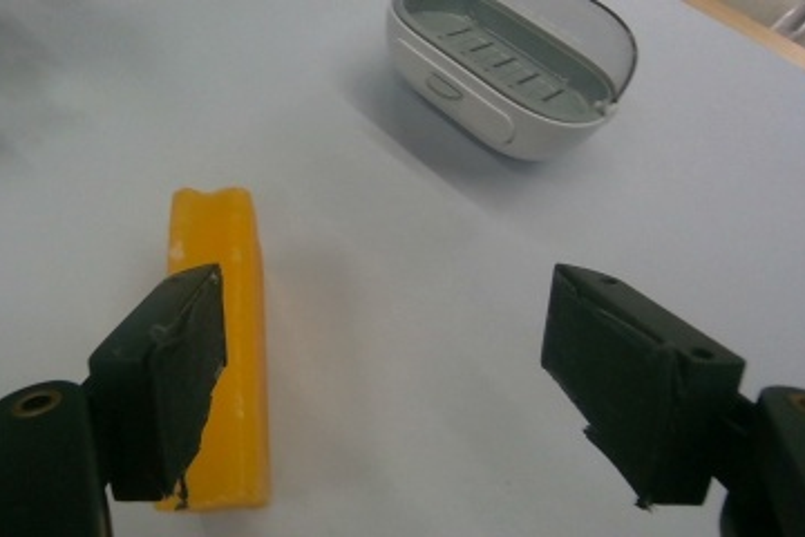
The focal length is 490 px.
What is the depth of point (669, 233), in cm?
25.8
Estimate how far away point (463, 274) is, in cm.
24.1
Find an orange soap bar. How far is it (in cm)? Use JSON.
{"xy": [213, 236], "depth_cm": 16.7}
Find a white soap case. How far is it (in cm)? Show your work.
Pixel: (519, 63)
Edge pixels: (408, 80), (627, 80)
Size in the image = 627 - 408 = 219 px
Actual size: about 10.9 cm
Depth = focal length * actual size / size in the image = 490 * 10.9 / 219 = 24.4 cm
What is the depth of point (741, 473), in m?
0.064
